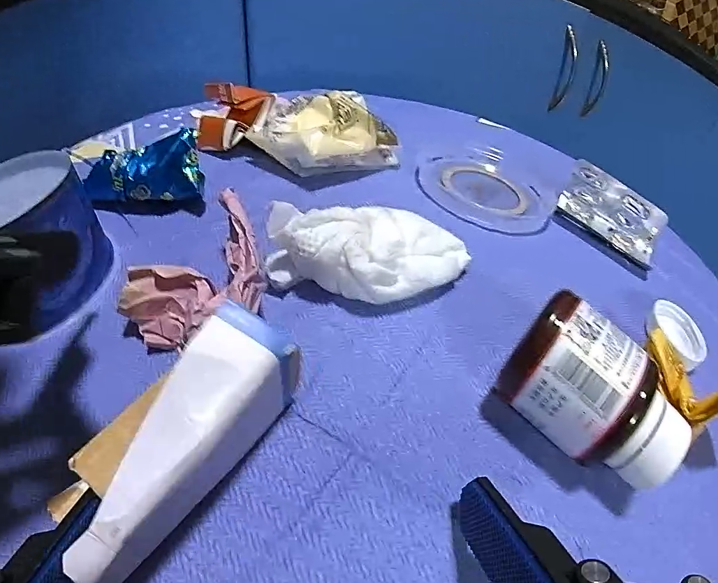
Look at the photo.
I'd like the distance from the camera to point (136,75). I'd estimate 33.2 centimetres.
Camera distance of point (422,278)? Close to 16.8 centimetres.
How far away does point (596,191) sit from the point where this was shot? It's roughly 25.3 centimetres from the lens.
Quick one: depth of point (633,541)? Point (633,541) sits about 11.1 centimetres away.
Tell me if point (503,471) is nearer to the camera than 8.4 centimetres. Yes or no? no
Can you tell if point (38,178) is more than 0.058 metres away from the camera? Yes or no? yes
